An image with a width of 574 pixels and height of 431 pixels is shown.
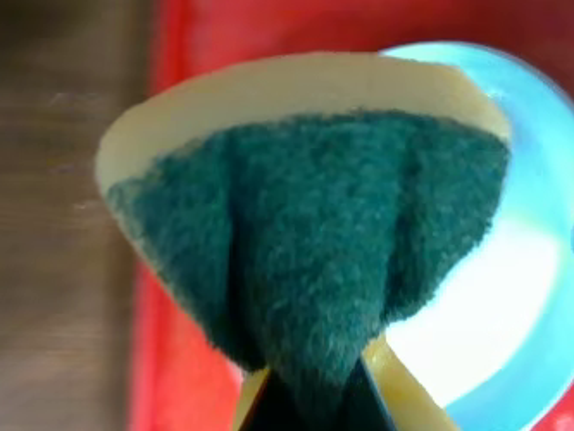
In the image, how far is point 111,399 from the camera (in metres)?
0.233

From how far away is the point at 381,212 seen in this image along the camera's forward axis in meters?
0.072

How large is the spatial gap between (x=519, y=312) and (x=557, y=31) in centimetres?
13.9

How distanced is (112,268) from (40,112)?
0.065 meters

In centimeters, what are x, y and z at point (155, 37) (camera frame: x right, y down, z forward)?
(-5.1, -7.0, 21.8)

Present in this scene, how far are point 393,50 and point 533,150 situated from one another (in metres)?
0.085

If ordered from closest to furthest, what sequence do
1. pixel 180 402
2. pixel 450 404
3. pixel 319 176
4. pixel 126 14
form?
pixel 319 176 → pixel 126 14 → pixel 180 402 → pixel 450 404

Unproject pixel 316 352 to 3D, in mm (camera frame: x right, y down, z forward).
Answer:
(4, 18, 76)

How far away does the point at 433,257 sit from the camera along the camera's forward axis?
0.075m

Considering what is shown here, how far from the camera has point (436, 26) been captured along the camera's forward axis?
0.800ft

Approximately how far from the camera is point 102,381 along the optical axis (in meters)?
0.231

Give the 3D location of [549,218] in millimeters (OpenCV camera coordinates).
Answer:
(128, 1, 266)

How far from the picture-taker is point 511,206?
26.1cm

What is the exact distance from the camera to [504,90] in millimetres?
245

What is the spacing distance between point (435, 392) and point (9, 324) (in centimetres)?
18.7

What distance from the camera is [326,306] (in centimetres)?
7.5

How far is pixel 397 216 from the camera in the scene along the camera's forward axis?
0.240ft

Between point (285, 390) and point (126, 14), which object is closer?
point (285, 390)

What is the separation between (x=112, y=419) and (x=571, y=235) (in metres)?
0.225

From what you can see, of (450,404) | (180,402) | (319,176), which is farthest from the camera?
(450,404)

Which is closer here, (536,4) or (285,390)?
(285,390)

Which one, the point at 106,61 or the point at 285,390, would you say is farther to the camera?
the point at 106,61
